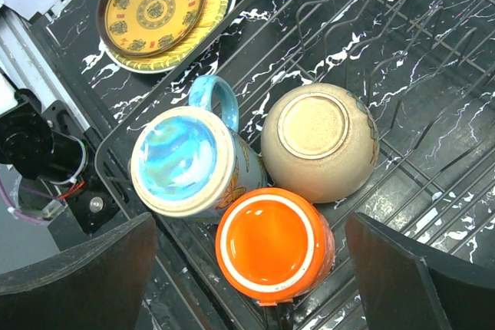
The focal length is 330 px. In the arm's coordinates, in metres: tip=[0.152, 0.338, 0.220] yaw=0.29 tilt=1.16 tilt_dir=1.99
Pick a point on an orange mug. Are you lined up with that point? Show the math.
Orange mug: at (275, 239)
Going straight down, the gripper lands at: (289, 235)
Gap right in the picture ≈ -0.010 m
Gap up in the picture ≈ -0.003 m
Picture right, in the arm's axes = (cos(yaw), sin(yaw)) = (cos(0.29), sin(0.29)) = (0.958, 0.286)
Picture up, in the arm's axes = (-sin(yaw), cos(yaw)) = (-0.286, 0.958)
Move = gap right × picture right + gap up × picture up = -0.010 × (0.958, 0.286) + (-0.003) × (-0.286, 0.958) = (-0.009, -0.006) m
Target = tip + move = (0.152, 0.338) + (-0.009, -0.006) = (0.143, 0.332) m
Distance to move = √((-0.009)² + (-0.006)²) = 0.011 m
Lined up (within 0.02 m)? 0.011 < 0.02, so yes
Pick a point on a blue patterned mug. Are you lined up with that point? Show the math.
Blue patterned mug: at (197, 166)
Going straight down, the gripper lands at: (289, 235)
Gap right in the picture ≈ -0.059 m
Gap up in the picture ≈ 0.048 m
Picture right, in the arm's axes = (cos(yaw), sin(yaw)) = (cos(0.29), sin(0.29)) = (0.958, 0.286)
Picture up, in the arm's axes = (-sin(yaw), cos(yaw)) = (-0.286, 0.958)
Move = gap right × picture right + gap up × picture up = -0.059 × (0.958, 0.286) + 0.048 × (-0.286, 0.958) = (-0.070, 0.029) m
Target = tip + move = (0.152, 0.338) + (-0.070, 0.029) = (0.082, 0.367) m
Distance to move = √((-0.070)² + 0.029²) = 0.076 m
Lined up (within 0.02 m)? 0.076 ≥ 0.02, so no
